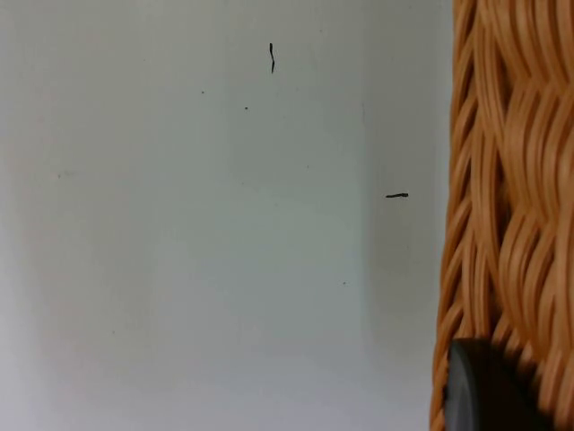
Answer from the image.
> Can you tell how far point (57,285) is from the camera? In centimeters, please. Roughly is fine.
25 centimeters
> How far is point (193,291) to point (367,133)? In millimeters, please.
121 millimeters
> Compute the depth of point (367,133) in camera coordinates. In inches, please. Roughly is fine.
11 inches
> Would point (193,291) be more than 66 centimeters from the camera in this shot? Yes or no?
no
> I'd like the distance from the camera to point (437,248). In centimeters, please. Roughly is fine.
32 centimeters
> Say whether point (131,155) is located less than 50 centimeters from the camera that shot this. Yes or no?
yes
